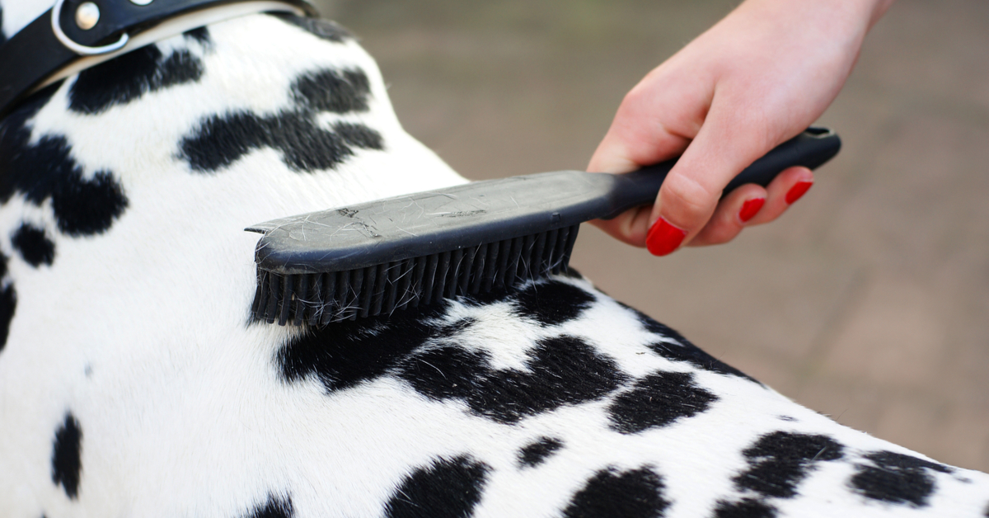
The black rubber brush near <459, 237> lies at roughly 0.312 meters from the camera.
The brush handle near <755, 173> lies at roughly 0.418 meters from the camera.
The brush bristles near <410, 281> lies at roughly 0.317 meters from the camera.
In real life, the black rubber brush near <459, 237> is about 0.215 meters long.
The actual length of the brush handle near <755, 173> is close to 0.111 meters.
